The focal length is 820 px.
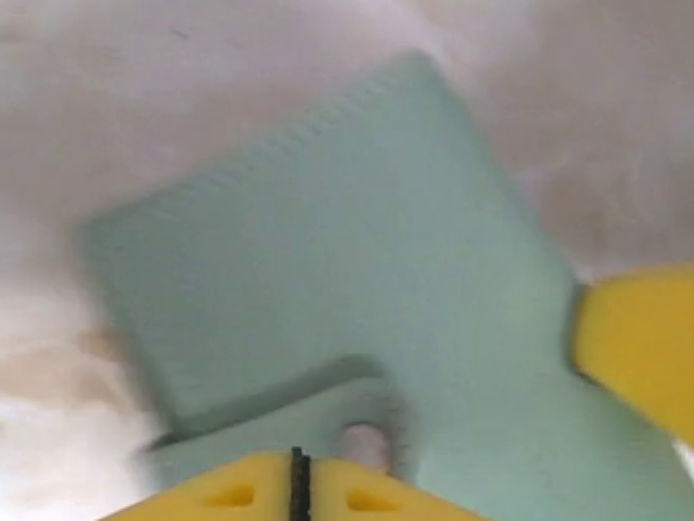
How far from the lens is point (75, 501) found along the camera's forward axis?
0.566 ft

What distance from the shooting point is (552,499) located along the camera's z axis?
0.459ft

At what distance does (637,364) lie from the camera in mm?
133

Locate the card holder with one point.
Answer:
(391, 261)

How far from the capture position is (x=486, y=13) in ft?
0.678

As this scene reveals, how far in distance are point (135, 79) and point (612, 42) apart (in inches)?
5.05

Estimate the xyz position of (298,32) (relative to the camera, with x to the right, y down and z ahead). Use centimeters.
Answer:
(-1.2, -5.4, 18.9)

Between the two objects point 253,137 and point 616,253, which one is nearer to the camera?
point 253,137

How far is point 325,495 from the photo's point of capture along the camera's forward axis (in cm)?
8.2

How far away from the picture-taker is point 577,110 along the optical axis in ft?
0.710

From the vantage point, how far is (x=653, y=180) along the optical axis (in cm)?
22.5

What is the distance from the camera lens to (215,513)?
7.7 cm

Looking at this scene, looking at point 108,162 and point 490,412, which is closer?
point 490,412

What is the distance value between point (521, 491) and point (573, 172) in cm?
10.2

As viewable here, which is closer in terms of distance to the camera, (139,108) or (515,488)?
(515,488)

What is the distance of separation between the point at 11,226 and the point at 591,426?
120 millimetres

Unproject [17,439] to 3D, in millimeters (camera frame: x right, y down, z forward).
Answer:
(-69, 37, 168)

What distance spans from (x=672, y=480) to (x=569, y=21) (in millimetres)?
124
